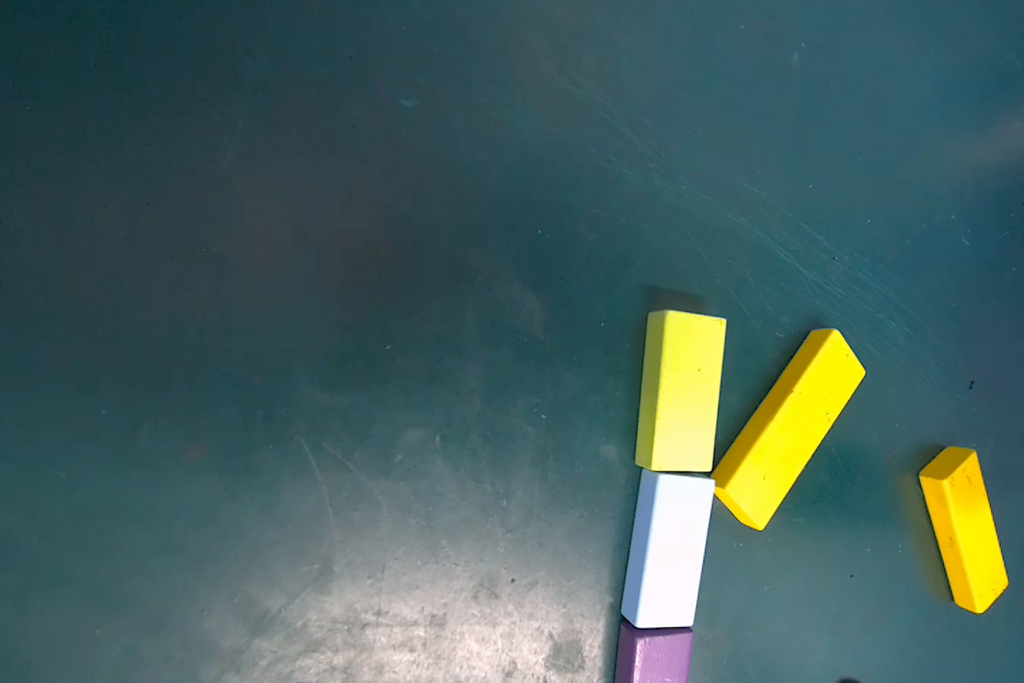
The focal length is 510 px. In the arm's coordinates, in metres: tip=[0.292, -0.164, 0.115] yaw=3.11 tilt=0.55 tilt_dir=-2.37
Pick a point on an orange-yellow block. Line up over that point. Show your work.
Orange-yellow block: at (953, 485)
Spot straight below the gripper: (467, 513)
Offset right in the picture ≈ 0.255 m
Offset up in the picture ≈ -0.012 m (as if seen from straight overhead; perspective puts the point's pixel above the landing spot)
Picture right, in the arm's axes = (cos(yaw), sin(yaw)) = (cos(3.11), sin(3.11)) = (-1.000, 0.032)
Picture up, in the arm's axes = (-sin(yaw), cos(yaw)) = (-0.032, -1.000)
Move = offset right * picture right + offset up * picture up = 0.255 * (-1.000, 0.032) + (-0.012) * (-0.032, -1.000) = (-0.255, 0.020) m
Goal = tip + move = (0.292, -0.164) + (-0.255, 0.020) = (0.037, -0.144) m
Distance to move = sqrt((-0.255)^2 + 0.020^2) = 0.256 m
Already lined up (within 0.02 m)? 0.256 >= 0.02, so no
